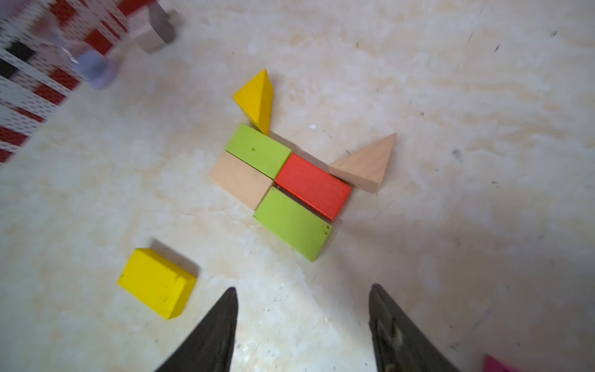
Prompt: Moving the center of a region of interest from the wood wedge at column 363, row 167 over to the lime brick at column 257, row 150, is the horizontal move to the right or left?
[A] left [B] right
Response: A

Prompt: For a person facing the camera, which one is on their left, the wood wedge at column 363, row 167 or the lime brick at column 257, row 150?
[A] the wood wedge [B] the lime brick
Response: A

